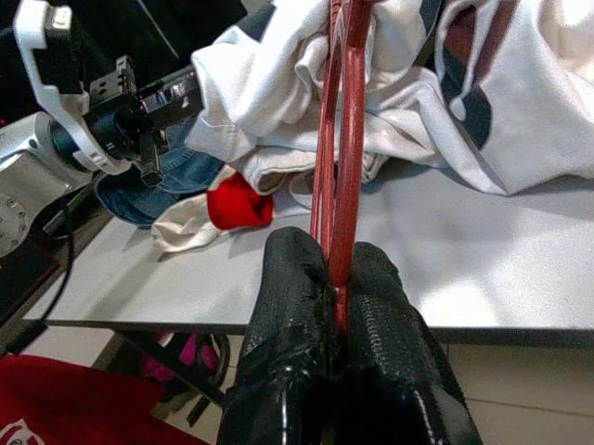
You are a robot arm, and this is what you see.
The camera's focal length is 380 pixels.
- Can you tell if pixel [538, 162] is more than 4 in away from the camera?
- Yes
- Can you tell if pixel [192, 263] is more than 7.8 in away from the camera?
- Yes
- Can you tell if pixel [159, 242] is more than 9 in away from the camera?
- Yes
- Can you tell if pixel [436, 244] is more than 4.8 in away from the camera?
- Yes
- Can you tell if pixel [379, 71] is more than 8 in away from the camera?
- Yes
